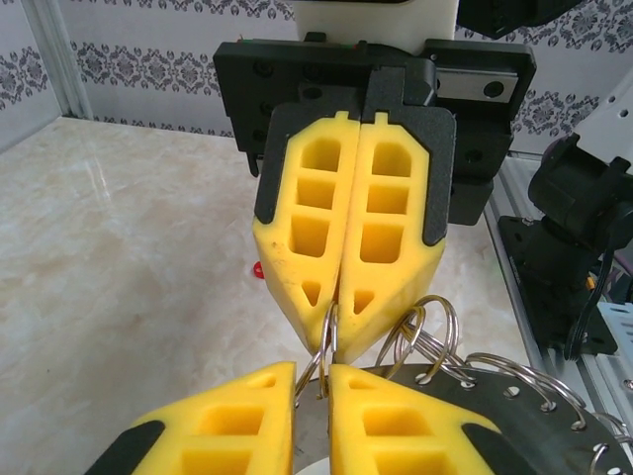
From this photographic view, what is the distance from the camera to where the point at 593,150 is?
1.081 feet

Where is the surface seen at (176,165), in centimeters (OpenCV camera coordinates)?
(-19.7, -11.1, 57.4)

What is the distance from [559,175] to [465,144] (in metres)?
0.273

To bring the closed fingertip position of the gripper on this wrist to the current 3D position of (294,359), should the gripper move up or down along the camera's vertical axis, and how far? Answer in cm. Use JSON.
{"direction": "down", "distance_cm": 6.9}

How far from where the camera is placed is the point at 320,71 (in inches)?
4.85

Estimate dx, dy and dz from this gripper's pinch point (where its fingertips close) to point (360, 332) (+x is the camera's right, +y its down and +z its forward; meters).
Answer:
(0.012, -0.012, 0.001)

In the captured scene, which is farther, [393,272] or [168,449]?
[393,272]

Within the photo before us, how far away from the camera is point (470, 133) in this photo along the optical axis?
0.136 metres

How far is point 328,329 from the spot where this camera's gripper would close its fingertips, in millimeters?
13

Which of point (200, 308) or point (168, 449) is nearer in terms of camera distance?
point (168, 449)

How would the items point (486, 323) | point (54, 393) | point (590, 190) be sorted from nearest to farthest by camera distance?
point (54, 393)
point (590, 190)
point (486, 323)

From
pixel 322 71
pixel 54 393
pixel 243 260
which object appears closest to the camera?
pixel 322 71

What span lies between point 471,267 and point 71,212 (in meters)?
0.482

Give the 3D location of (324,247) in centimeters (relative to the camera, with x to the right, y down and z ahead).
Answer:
(0.4, 0.2, 10.8)

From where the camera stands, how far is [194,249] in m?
0.437

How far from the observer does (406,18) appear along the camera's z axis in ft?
0.408

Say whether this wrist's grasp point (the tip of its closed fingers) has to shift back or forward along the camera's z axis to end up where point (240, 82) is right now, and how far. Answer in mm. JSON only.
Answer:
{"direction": "forward", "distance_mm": 36}

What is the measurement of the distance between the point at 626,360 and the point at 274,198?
0.405m

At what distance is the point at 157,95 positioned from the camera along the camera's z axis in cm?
71.1

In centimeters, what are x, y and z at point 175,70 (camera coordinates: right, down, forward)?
(-23.6, -29.8, 67.8)

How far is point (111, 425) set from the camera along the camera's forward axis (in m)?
0.286

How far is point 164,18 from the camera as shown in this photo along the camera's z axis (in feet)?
2.056

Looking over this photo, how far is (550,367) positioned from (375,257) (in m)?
0.325

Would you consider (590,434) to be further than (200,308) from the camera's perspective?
No

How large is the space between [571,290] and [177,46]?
67.1 centimetres

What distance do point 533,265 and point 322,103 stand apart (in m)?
0.381

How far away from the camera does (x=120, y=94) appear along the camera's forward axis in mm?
722
